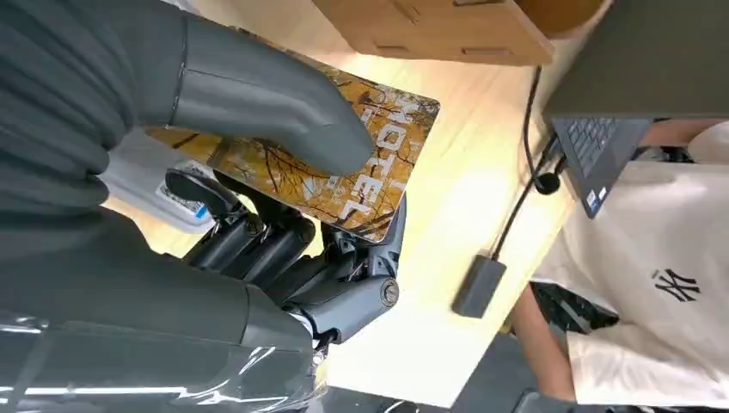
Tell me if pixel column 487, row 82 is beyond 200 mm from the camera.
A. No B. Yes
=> B.
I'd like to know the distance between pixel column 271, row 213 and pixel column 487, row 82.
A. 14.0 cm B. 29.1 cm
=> B.
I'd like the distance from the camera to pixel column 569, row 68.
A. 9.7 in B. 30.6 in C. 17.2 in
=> C.
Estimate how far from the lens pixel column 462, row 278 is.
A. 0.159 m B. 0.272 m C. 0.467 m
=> C.
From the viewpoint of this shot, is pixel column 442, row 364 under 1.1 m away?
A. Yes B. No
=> A.
